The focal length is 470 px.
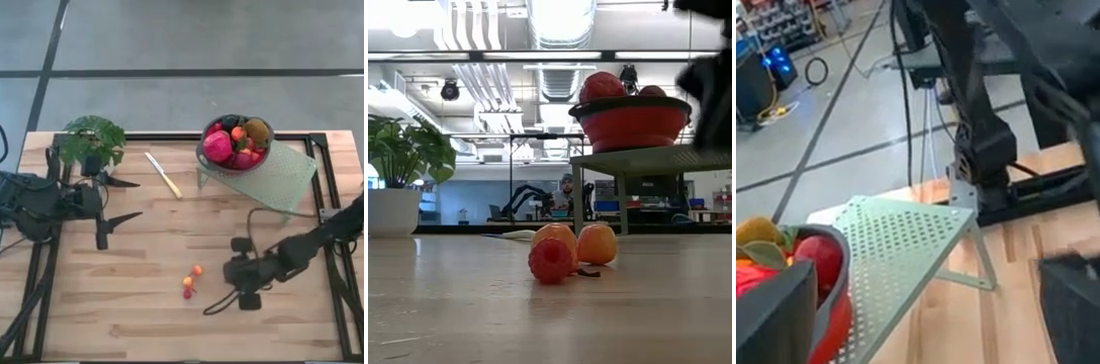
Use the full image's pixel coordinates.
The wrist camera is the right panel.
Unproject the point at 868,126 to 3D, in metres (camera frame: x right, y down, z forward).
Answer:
(-0.386, -0.422, 3.576)

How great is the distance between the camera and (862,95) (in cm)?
419.6

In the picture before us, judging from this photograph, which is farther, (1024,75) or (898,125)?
(898,125)

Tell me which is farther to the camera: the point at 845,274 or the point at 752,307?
the point at 845,274

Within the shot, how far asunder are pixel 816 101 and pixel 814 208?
196.6 cm

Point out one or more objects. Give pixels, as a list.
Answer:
- bowl [769,275]

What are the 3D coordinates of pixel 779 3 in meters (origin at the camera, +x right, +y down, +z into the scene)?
(-1.556, -1.998, 5.174)

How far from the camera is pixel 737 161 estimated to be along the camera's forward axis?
3.954 meters

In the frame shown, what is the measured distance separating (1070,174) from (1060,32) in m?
0.375

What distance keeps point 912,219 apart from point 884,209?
0.061 metres

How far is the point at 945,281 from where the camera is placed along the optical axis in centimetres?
68.8

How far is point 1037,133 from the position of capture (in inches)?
39.96

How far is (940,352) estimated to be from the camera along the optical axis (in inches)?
23.04

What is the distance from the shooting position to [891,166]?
292.3 cm

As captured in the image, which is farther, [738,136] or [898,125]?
[738,136]

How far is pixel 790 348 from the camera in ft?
0.272

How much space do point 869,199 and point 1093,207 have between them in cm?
33.4

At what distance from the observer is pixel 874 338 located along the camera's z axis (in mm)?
459
